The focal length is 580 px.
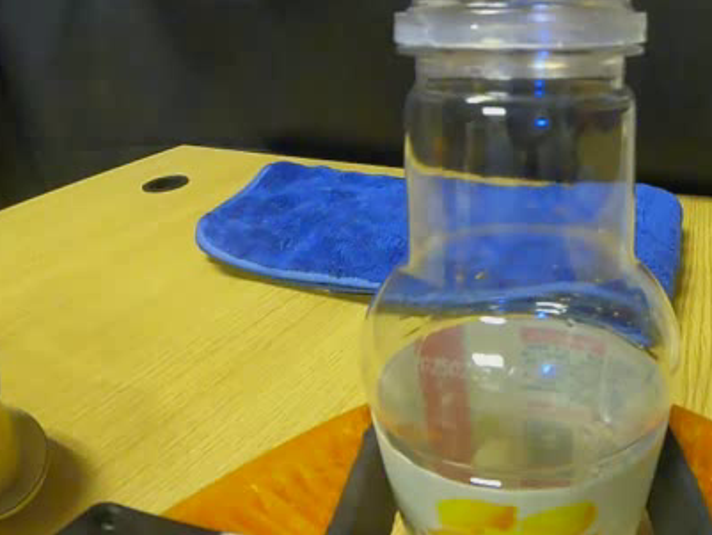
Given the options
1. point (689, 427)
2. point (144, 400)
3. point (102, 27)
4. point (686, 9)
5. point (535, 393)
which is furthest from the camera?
point (102, 27)

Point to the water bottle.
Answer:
(521, 294)

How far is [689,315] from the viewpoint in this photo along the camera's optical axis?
0.27 meters

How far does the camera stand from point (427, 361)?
99 millimetres

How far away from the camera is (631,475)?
0.315ft

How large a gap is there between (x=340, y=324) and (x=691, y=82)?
33.1 cm

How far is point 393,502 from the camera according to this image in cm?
12.8

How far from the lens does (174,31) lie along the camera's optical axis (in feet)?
2.10

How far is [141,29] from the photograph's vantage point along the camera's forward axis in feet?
2.21

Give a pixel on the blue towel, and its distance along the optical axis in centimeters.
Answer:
(315, 223), 40.6 centimeters

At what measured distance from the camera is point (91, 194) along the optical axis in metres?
0.61

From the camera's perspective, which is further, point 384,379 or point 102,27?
point 102,27

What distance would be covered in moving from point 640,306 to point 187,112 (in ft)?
2.32

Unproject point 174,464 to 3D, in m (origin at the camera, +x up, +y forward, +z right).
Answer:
(-0.098, 0.228, -0.084)

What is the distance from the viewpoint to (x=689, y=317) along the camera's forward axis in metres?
0.27

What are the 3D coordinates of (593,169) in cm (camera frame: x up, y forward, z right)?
(1.7, 8.1, 3.7)

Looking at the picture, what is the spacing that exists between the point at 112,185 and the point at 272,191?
0.28m

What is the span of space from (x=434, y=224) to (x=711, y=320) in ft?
0.80

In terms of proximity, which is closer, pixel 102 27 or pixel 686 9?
pixel 686 9
